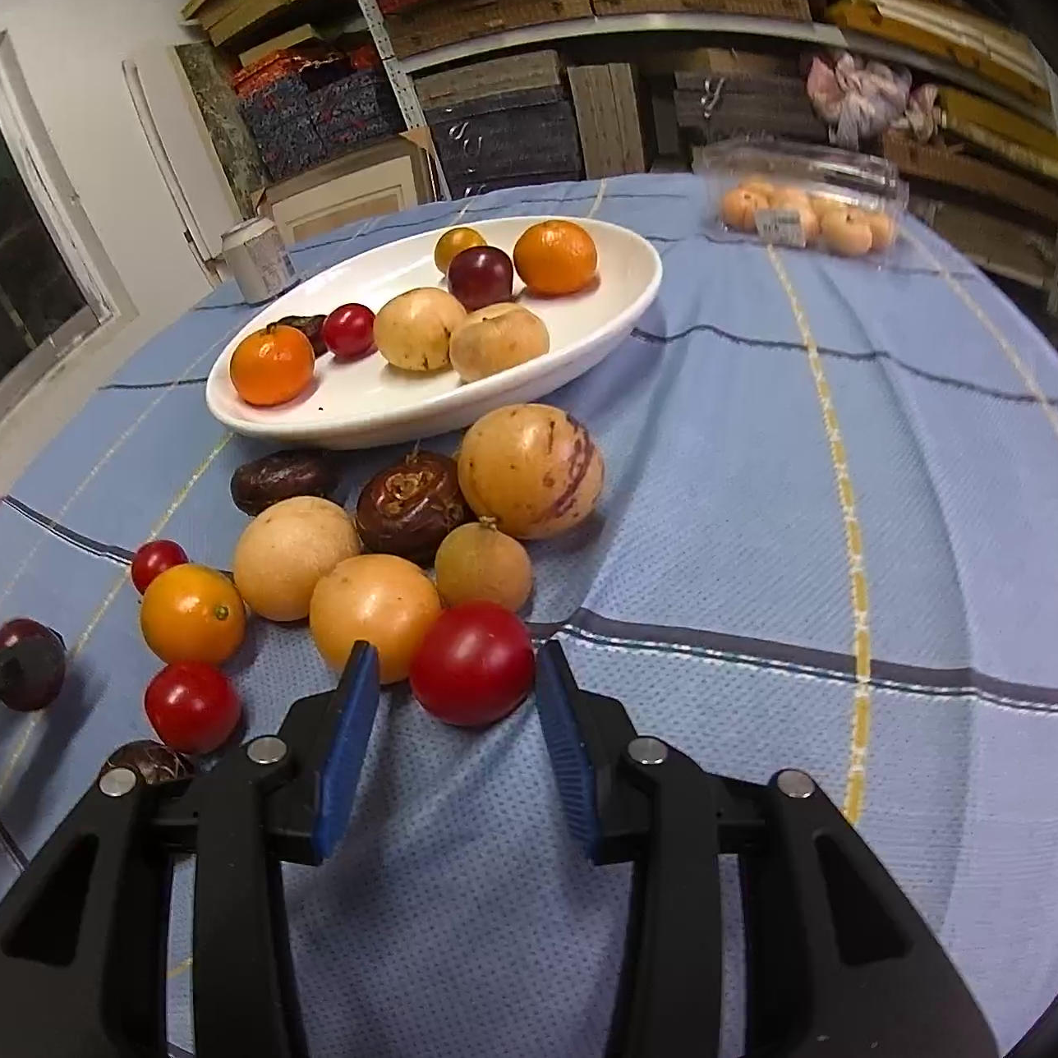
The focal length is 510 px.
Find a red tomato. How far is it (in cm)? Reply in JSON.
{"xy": [473, 666], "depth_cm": 11.6}
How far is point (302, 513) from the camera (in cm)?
16.5
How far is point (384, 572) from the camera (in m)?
0.14
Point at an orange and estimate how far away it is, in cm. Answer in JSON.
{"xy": [190, 618], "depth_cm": 14.6}
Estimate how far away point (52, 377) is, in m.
1.00
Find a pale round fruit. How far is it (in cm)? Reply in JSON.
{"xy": [305, 536], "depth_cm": 15.9}
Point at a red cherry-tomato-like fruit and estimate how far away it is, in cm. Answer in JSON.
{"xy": [190, 703], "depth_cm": 13.0}
